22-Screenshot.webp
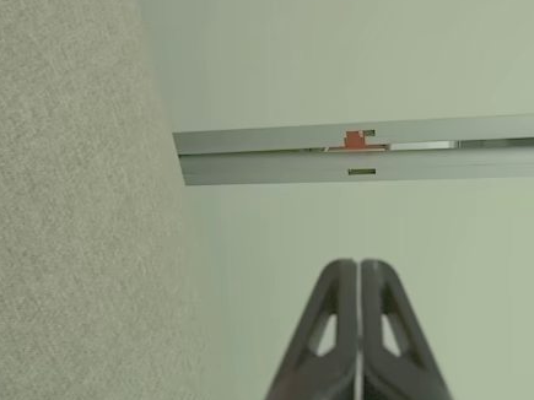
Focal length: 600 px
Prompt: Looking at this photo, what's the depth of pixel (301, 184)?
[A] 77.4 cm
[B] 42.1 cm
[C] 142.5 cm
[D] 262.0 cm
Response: [A]

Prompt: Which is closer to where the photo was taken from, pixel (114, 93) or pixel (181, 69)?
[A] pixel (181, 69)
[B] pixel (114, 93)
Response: [B]

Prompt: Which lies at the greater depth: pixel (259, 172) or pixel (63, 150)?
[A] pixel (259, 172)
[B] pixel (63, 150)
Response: [A]

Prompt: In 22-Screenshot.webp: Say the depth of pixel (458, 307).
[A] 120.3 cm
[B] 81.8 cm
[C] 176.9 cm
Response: [B]

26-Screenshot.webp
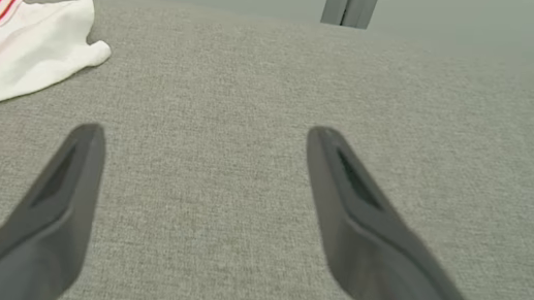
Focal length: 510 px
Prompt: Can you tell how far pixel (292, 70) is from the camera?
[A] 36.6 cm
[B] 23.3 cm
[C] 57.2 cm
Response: [A]

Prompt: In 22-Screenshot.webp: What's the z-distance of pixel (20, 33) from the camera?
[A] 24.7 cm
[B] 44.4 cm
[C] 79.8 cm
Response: [A]

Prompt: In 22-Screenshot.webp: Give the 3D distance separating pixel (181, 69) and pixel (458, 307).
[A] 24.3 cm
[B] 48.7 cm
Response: [B]

